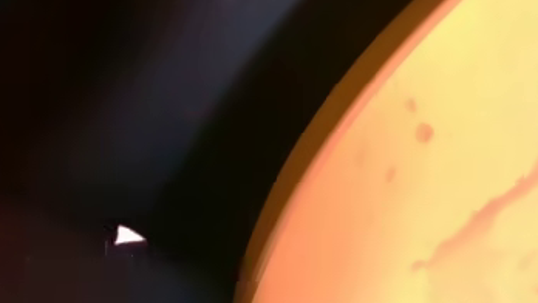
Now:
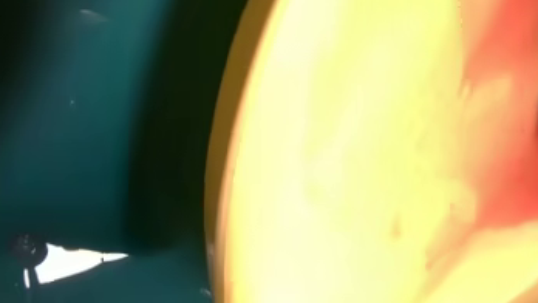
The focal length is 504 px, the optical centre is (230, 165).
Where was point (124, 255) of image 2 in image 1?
moved
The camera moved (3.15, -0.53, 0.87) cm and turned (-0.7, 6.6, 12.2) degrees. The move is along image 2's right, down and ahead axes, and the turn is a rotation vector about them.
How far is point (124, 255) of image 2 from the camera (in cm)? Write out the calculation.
In image 1: it moved, so can't triangulate
Depth by eye ~ 10.0 cm
